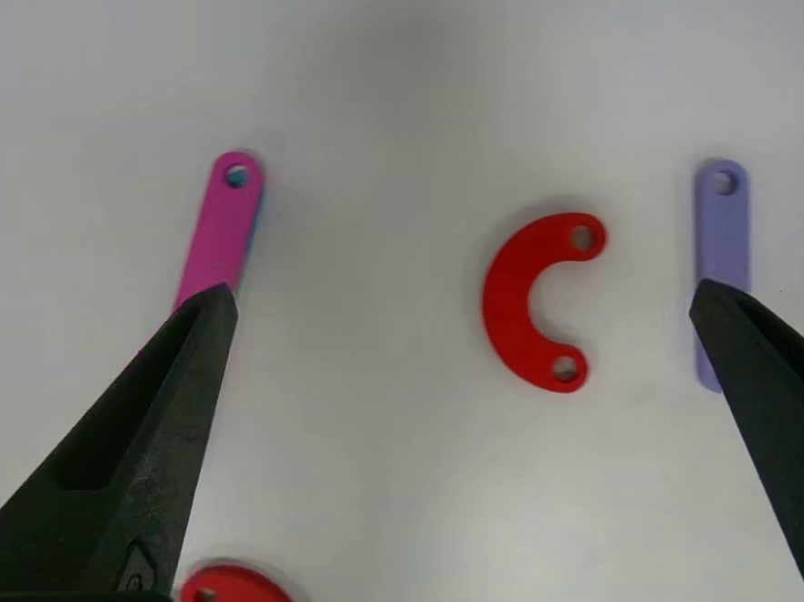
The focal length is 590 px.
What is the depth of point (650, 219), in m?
0.227
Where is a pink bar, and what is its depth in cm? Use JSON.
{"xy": [224, 229], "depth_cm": 22.8}
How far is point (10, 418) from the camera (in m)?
0.242
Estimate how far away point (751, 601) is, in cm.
23.1
